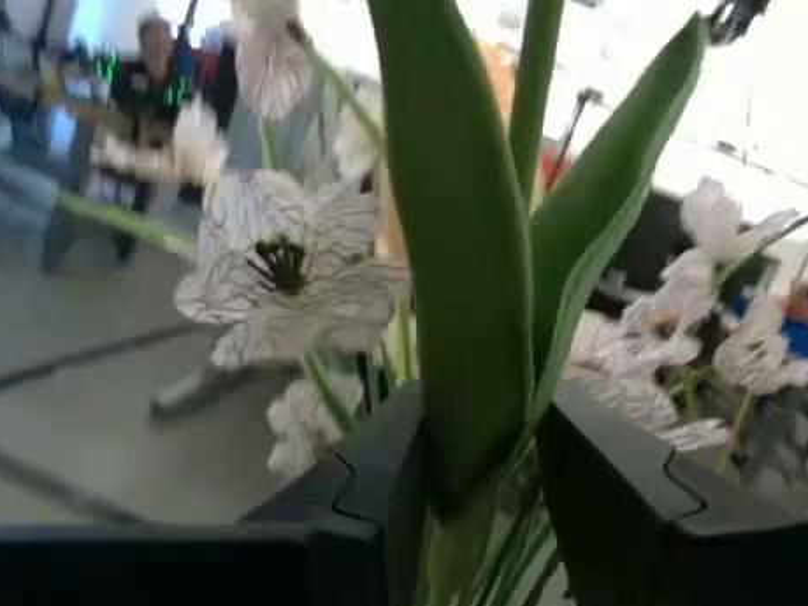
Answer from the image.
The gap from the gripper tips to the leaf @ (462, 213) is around 0.043m.
